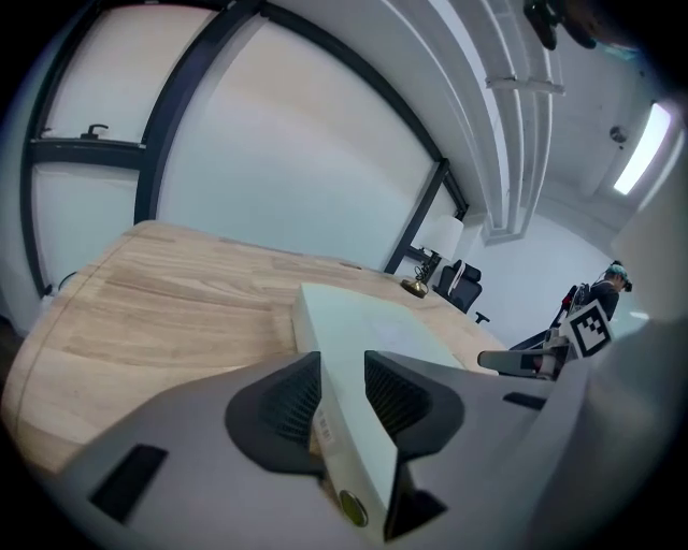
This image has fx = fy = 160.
which one is more distant pixel (403, 266) or pixel (343, 406)
Reply in plain English. Answer: Pixel (403, 266) is the farther one.
Pixel (294, 345) closer than pixel (332, 272)? Answer: yes
How far would I have to move to get from pixel (215, 247) to pixel (403, 266) in a straight line? Reply in plain English. Answer: Straight line: 1562 mm.
Estimate how far from the lens pixel (435, 155) is. Reply in plain English. Answer: I'd estimate 1034 mm.
